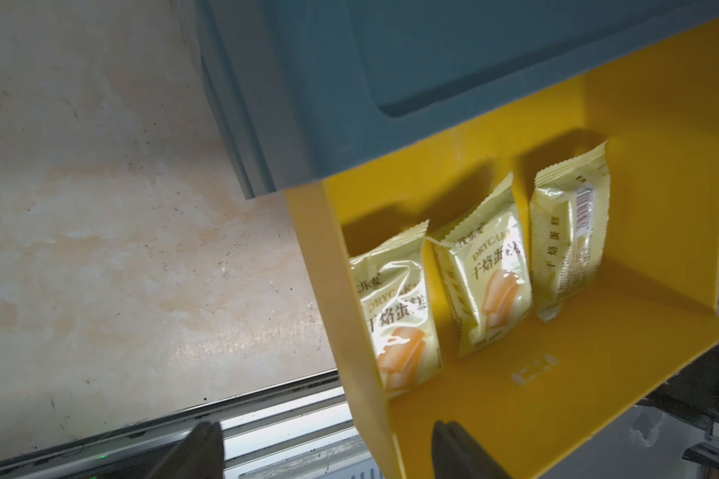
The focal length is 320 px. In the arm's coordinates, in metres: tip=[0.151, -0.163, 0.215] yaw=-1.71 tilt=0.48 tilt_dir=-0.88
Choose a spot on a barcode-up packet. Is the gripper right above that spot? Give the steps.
Barcode-up packet: pixel (570, 200)
Going straight down, the gripper lands at: (241, 282)
Gap right in the picture ≈ 0.149 m
Gap up in the picture ≈ 0.065 m
Picture right, in the arm's axes = (cos(yaw), sin(yaw)) = (cos(-1.71), sin(-1.71)) = (-0.139, -0.990)
Picture up, in the arm's axes = (-sin(yaw), cos(yaw)) = (0.990, -0.139)
Move = gap right × picture right + gap up × picture up = 0.149 × (-0.139, -0.990) + 0.065 × (0.990, -0.139) = (0.044, -0.157) m
Goal = tip + move = (0.151, -0.163) + (0.044, -0.157) = (0.195, -0.320) m
Distance to move = √(0.044² + (-0.157)²) = 0.163 m
Lined up (within 0.02 m)? 0.163 ≥ 0.02, so no
